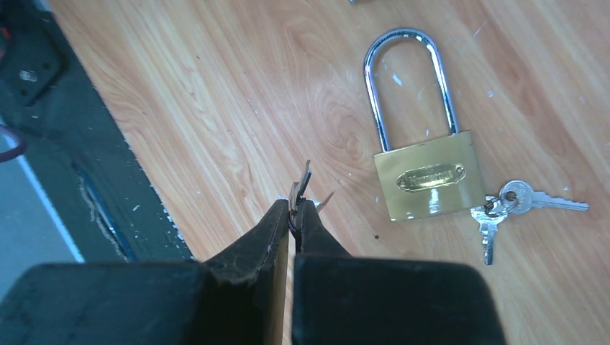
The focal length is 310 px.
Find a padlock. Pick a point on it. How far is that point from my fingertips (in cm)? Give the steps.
Where the fingertips would meet: at (289, 208), depth ≈ 14.9 cm
Padlock: at (429, 172), depth ≈ 18.1 cm
Ahead = object depth − fingertip depth = 18.1 − 14.9 = 3.2 cm
Right of the fingertips ≈ 8.1 cm
Down from the fingertips ≈ -1.7 cm
Straight-line distance = √(ahead² + right² + down²) = √(3.2² + 8.1² + (-1.7)²) = 8.9 cm
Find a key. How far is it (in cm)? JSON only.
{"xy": [532, 198], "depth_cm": 17.9}
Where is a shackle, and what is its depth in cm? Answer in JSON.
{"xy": [403, 32], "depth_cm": 18.4}
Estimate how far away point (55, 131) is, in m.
0.288
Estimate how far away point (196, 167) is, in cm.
25.0
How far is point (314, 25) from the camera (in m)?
0.205
